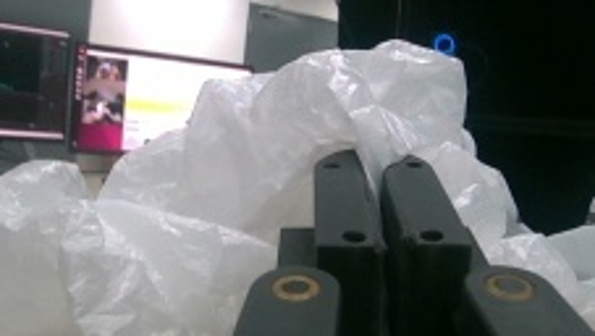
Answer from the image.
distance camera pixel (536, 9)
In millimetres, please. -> roughly 1492 millimetres
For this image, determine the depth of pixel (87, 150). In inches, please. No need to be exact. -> roughly 72 inches
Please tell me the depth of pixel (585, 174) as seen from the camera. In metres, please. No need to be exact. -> roughly 1.34 metres
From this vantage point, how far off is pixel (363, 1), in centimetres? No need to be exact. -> roughly 157 centimetres
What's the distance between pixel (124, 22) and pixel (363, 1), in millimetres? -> roughly 3481 millimetres
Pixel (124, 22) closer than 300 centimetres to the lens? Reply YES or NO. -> NO
